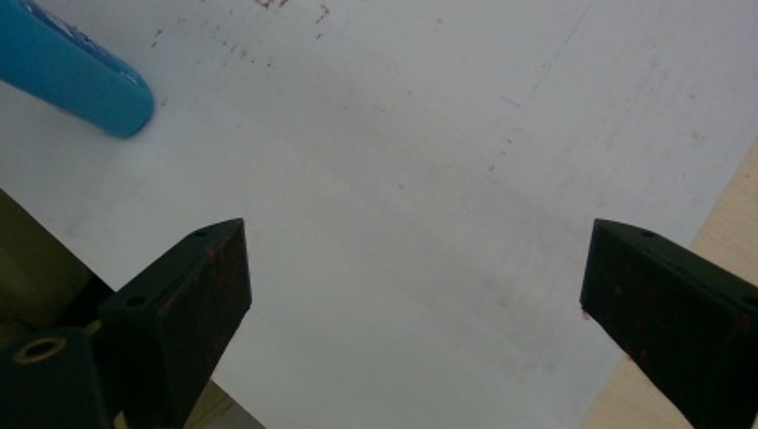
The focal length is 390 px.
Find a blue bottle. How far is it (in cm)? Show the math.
Location: (77, 77)
Opposite edges: (48, 102), (88, 38)
Apparent size = sqrt((88 - 48)^2 + (102 - 38)^2) = 75 px
Actual size ≈ 5.0 cm
Distance from the camera = focal length * actual size / apparent size = 390 * 5.0 / 75 = 26.0 cm
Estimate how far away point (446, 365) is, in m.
0.24
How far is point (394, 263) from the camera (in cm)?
25.5
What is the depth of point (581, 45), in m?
0.27
